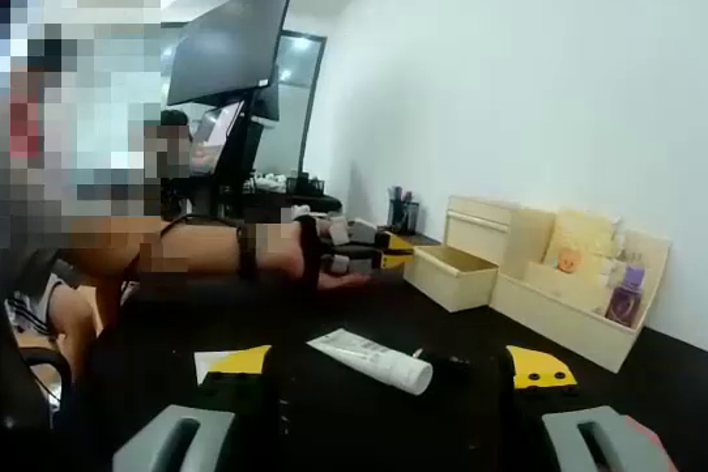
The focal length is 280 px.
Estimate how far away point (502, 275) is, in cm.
35.8
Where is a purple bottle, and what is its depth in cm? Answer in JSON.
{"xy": [625, 298], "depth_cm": 22.6}
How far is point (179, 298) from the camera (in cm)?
24.0
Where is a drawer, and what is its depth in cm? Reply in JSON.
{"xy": [451, 276], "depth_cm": 34.2}
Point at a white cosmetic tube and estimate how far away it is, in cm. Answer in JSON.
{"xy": [370, 360], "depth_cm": 19.9}
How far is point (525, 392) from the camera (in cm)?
7.1
